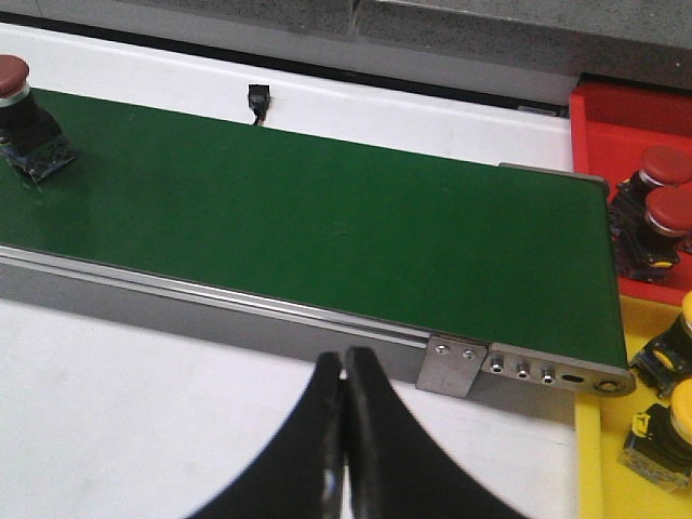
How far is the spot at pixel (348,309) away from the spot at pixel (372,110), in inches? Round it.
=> 11 inches
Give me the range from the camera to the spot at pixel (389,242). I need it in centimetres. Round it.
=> 34 centimetres
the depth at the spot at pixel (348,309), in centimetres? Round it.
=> 31 centimetres
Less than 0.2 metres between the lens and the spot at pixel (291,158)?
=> no
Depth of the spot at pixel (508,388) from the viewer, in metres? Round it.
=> 0.36 metres
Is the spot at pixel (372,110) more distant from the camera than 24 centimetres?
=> yes
